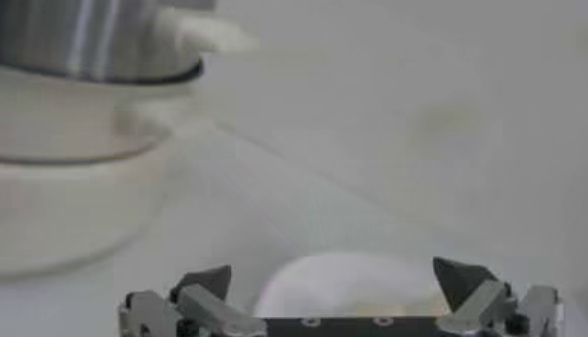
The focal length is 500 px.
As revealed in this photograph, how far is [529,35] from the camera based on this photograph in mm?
592

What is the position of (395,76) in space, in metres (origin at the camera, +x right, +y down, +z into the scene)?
(0.134, -0.120, 0.649)

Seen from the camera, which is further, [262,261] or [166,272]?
[262,261]

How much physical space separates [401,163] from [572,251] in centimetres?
24.6

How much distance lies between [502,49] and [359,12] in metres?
0.19

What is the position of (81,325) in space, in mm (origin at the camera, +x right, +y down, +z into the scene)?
(-135, 100, 324)

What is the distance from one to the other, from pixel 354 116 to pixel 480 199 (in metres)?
0.20

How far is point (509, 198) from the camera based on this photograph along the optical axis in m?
0.64

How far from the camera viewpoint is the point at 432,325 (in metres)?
0.16

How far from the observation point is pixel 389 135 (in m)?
0.67

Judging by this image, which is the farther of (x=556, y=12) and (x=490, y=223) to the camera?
(x=490, y=223)

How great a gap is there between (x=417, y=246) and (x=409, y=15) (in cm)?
30.9

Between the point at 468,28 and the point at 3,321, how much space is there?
56.4 cm

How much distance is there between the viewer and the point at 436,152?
0.66m

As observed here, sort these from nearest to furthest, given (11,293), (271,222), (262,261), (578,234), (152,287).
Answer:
1. (11,293)
2. (152,287)
3. (262,261)
4. (271,222)
5. (578,234)

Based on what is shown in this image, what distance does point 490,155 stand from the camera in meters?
0.64

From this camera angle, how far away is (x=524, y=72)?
0.60 meters

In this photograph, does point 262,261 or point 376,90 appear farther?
point 376,90

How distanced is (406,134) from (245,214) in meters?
0.25

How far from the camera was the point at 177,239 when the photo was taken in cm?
45.1

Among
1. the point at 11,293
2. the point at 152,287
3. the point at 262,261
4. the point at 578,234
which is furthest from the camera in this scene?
the point at 578,234

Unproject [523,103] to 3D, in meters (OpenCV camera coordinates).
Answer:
(0.287, -0.081, 0.611)

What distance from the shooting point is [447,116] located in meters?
0.64
